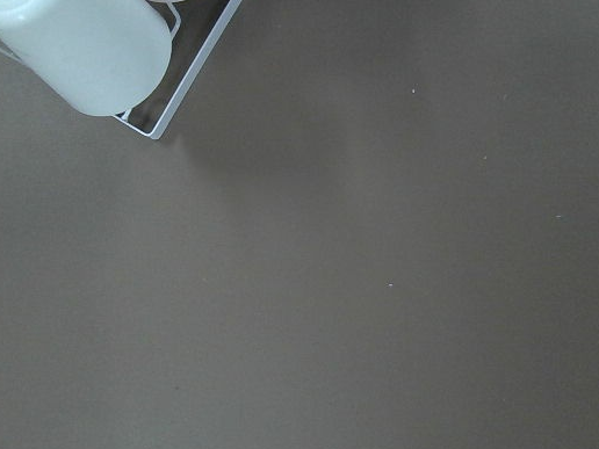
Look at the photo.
Tell me the distance from the camera to the cup rack at (x=185, y=85). [m] Answer in JSON.
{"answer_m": 0.388}
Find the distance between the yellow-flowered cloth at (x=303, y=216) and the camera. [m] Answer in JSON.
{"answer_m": null}
depth from camera for point (x=200, y=218)
[m] Answer in JSON.
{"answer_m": 0.382}
does the camera sit more than 0.2m from point (x=551, y=436)
Answer in JSON.
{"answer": true}
